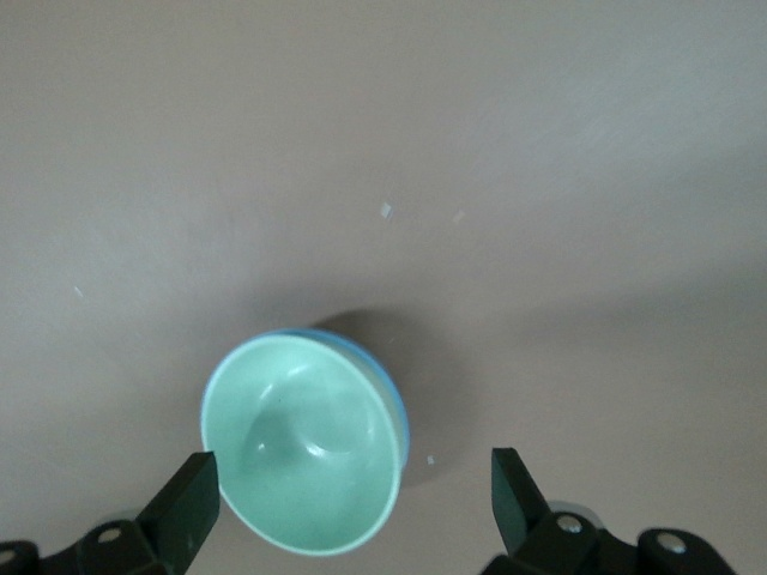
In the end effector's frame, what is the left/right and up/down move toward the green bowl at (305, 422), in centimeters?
Left 4.6 cm; down 5.4 cm

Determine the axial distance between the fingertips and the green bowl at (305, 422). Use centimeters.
16.0 cm

